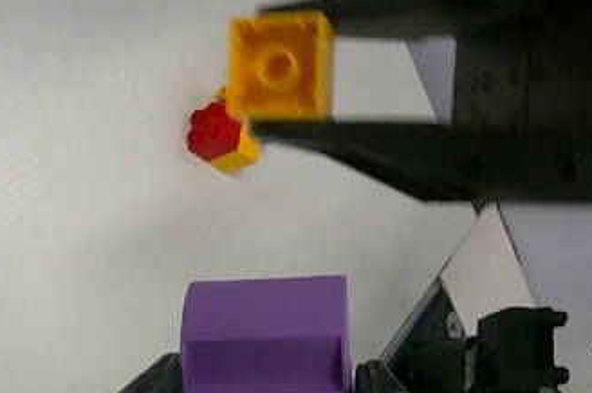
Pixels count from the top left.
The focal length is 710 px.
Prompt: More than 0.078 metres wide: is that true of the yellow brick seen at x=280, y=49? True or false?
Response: false

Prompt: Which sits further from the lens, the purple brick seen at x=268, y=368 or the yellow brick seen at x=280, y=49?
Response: That would be the yellow brick.

